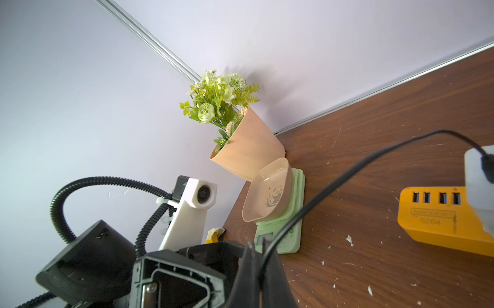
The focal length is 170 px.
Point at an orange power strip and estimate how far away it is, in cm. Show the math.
Position in the image: (438, 218)
Endpoints: (442, 246), (454, 187)
Span in the image = sqrt((454 - 442)**2 + (246 - 187)**2) = 60 px
Actual span ~ 5.7 cm
Distance from the camera = focal length * actual span / span in the image = 170 * 5.7 / 60 = 16.1 cm
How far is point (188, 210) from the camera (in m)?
0.19
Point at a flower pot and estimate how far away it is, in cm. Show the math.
Position in the image: (253, 149)
Endpoints: (232, 173), (269, 128)
Span in the image = sqrt((269 - 232)**2 + (173 - 128)**2) = 58 px
Actual span ~ 16.5 cm
Distance from the camera = focal length * actual span / span in the image = 170 * 16.5 / 58 = 48.4 cm
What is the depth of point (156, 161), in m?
0.61
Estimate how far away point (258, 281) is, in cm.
7.1
